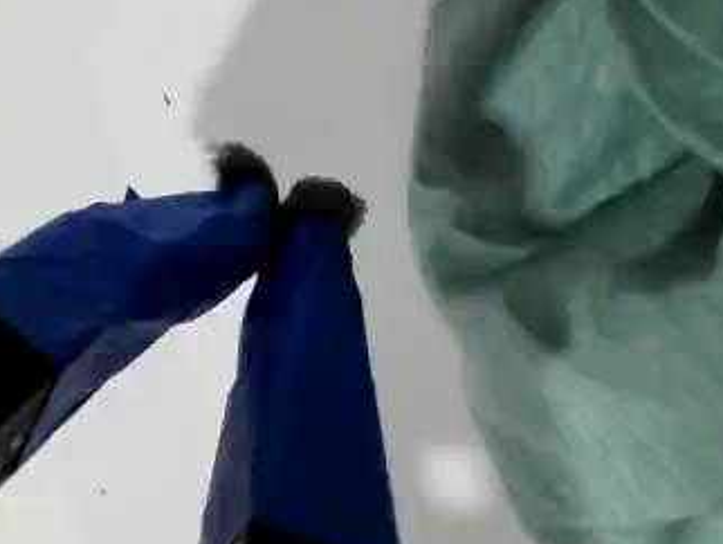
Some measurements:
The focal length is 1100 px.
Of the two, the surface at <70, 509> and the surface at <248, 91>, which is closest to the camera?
The surface at <248, 91>.
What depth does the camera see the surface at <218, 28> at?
211 mm.
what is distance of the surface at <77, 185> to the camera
232 mm.
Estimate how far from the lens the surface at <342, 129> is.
210 mm.
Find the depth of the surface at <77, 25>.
220 mm.
